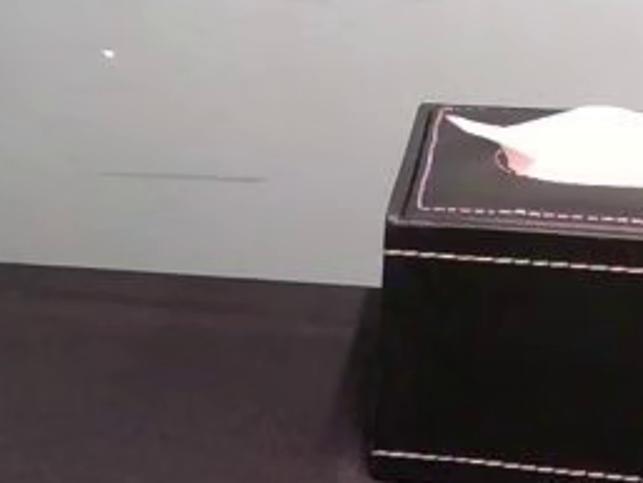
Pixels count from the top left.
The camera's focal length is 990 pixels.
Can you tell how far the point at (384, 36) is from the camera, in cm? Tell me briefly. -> The point at (384, 36) sits 68.3 cm from the camera.
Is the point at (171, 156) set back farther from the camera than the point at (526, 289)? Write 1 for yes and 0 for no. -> 1
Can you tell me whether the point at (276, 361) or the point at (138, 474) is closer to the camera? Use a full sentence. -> Checking the point at (276, 361) against the point at (138, 474), the one with less depth is the point at (138, 474).
